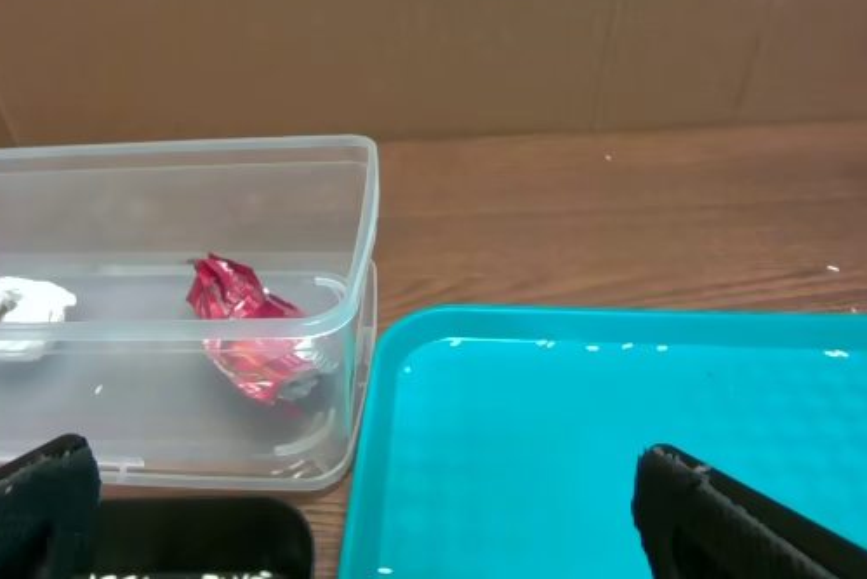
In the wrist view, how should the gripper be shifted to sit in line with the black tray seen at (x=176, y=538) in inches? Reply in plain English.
Centering the claw on the black tray means moving it 3.1 in left and 5.1 in down.
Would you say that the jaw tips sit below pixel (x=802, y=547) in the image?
No.
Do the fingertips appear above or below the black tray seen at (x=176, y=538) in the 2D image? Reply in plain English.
In the 2D image, the fingertips are above the black tray seen at (x=176, y=538).
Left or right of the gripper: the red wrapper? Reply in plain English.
To line up with the red wrapper, the gripper must shift left.
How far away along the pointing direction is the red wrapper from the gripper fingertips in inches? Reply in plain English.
The gripper's remaining advance to be level with the red wrapper is 4.7 in.
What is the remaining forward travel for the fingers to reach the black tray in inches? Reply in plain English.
The fingertips would come level with the black tray after a forward move of 3.5 in.
